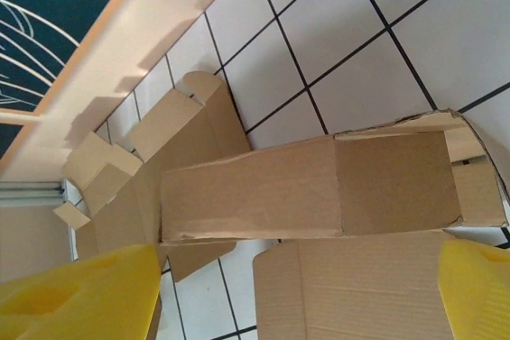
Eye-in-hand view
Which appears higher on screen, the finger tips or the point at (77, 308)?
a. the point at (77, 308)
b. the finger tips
b.

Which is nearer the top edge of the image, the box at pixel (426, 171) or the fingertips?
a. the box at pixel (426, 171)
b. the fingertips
a.

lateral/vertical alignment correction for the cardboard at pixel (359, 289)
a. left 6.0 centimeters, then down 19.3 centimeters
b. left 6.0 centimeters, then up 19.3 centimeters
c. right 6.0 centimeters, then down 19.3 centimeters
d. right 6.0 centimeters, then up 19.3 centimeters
c.

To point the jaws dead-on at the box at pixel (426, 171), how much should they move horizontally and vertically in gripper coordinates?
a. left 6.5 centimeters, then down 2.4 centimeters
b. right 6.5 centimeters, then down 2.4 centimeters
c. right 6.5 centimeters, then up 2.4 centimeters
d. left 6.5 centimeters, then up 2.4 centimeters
b.

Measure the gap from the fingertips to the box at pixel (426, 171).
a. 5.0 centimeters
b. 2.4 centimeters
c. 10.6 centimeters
c.

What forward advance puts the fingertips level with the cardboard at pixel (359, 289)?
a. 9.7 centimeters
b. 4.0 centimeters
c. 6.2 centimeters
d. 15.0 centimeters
d.

